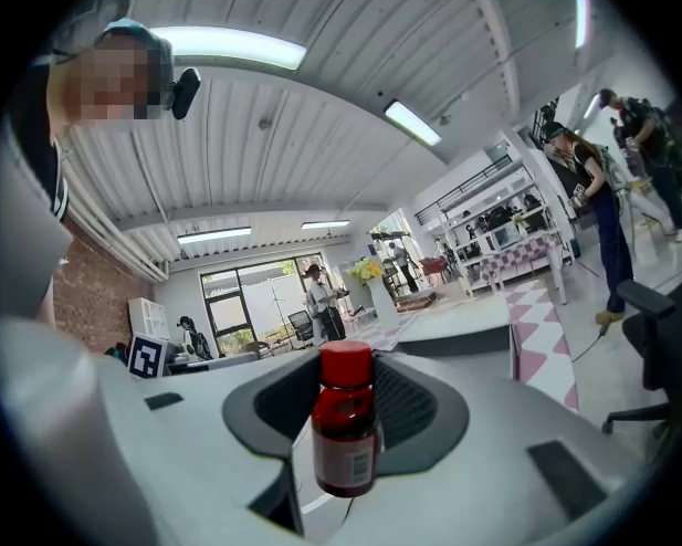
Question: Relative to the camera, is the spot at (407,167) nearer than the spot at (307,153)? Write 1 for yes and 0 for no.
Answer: 0

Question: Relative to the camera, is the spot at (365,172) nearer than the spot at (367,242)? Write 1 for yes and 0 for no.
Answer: 1

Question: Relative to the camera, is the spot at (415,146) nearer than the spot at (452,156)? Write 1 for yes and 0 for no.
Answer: 1

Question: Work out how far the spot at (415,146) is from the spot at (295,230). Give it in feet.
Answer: 10.7 ft

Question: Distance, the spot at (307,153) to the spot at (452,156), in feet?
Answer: 10.5 ft

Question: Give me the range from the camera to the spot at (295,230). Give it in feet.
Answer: 13.6 ft

